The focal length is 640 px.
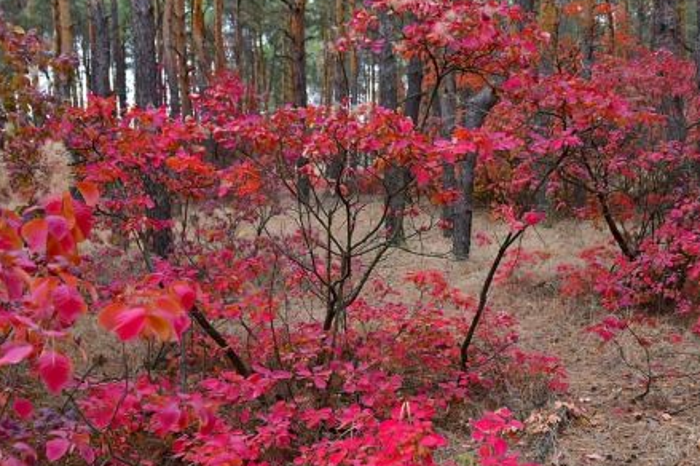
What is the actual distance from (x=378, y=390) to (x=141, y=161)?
196cm

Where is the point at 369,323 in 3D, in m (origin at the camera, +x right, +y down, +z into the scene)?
(0.16, 0.74, 5.27)

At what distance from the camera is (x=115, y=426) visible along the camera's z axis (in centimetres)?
313

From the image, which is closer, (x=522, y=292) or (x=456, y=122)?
(x=522, y=292)

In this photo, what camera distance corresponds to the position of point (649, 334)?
5378 mm

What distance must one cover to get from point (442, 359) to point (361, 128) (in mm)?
1869

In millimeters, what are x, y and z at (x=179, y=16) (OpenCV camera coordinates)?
(-3452, -4403, 13454)

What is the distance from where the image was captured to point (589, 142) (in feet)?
20.1

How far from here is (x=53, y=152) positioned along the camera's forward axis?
6131mm

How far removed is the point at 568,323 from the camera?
5843mm

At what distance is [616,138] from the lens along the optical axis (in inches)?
229

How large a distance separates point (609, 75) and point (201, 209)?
492 cm

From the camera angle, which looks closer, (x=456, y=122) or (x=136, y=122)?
(x=136, y=122)

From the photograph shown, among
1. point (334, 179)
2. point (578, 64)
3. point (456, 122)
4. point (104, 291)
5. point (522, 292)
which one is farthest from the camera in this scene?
point (578, 64)

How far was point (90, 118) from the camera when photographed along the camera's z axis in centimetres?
412

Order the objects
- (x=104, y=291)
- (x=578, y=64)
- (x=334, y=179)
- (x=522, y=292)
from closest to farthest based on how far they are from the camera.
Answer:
(x=104, y=291)
(x=334, y=179)
(x=522, y=292)
(x=578, y=64)

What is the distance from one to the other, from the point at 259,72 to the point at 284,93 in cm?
137

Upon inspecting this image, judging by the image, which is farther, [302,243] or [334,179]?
[302,243]

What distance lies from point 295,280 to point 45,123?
6.16 ft

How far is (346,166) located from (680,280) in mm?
3741

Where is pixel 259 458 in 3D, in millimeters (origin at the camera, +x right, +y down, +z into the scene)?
(-489, 1228, 3511)

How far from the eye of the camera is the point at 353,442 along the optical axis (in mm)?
2934

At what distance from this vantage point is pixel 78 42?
3047 cm
